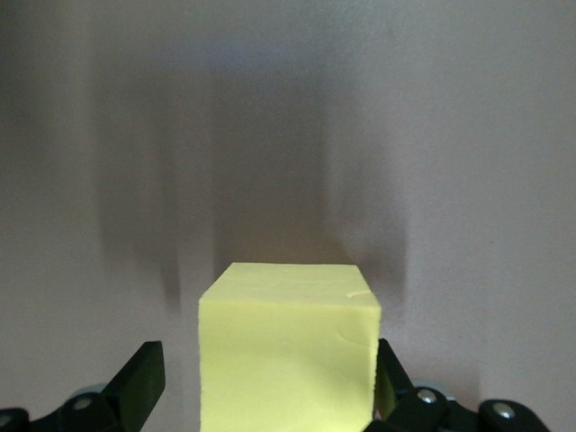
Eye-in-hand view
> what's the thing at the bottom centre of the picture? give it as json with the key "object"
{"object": "yellow block"}
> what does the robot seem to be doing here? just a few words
picking up or placing a block
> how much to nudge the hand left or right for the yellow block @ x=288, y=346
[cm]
1.0 cm right.
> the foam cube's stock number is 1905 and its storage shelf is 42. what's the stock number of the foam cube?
it's 1905
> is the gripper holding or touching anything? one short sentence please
its right finger seems to be touching the yellow block, but the left one is clear of it.
